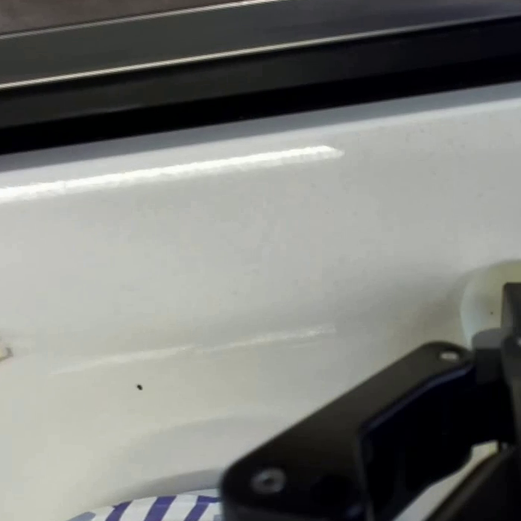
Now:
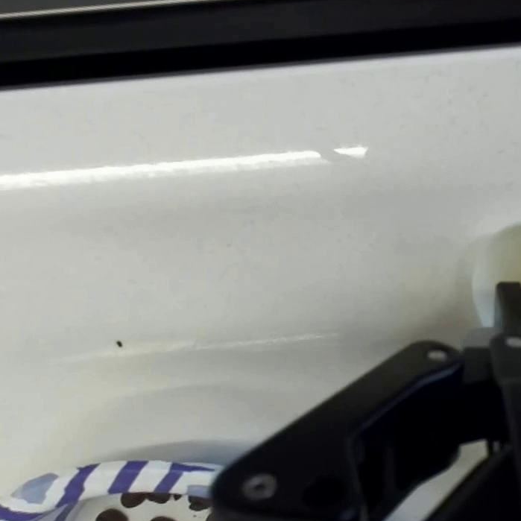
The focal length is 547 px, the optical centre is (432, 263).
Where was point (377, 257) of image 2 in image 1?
[372, 295]
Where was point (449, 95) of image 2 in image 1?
[430, 149]
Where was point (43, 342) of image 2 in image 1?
[68, 390]
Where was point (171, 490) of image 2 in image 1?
[199, 519]
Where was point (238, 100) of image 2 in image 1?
[236, 164]
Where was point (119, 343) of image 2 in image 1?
[139, 387]
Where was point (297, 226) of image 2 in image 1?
[297, 272]
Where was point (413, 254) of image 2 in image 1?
[405, 291]
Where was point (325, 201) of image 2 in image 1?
[321, 249]
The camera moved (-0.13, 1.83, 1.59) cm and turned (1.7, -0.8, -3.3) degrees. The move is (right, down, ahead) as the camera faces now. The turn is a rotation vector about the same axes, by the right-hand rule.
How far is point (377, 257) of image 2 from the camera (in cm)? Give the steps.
Match in image 1: (372, 295)
Lens distortion: small
Corrected for the turn = (372, 295) rotated by (-1.7, 0.8, 3.3) degrees = (377, 308)
Shift in y = 308 - 257 = 51 px
Pixels from centre = 308 - 263 = 45 px
Depth = (focal length × move down - pixels from centre × move ahead) / shift = (547 × 1.83 - 45 × 1.59) / 51 = (1001.01 - 71.55) / 51 = 929.46 / 51 = 18.2 cm
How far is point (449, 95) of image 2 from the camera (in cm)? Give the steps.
Match in image 1: (430, 149)
Lens distortion: small
Corrected for the turn = (430, 149) rotated by (-1.7, 0.8, 3.3) degrees = (444, 166)
Shift in y = 166 - 95 = 71 px
Pixels from centre = 166 - 263 = -97 px
Depth = (focal length × move down - pixels from centre × move ahead) / shift = (547 × 1.83 - (-97) × 1.59) / 71 = (1001.01 - (-154.23)) / 71 = 1155.24 / 71 = 16.3 cm
